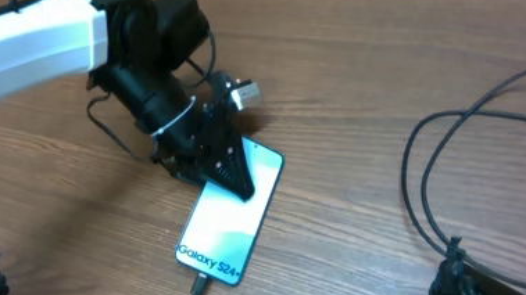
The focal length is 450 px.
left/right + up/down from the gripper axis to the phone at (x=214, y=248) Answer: 3 millimetres left, then 265 millimetres down
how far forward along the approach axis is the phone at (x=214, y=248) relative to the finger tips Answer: 315 millimetres
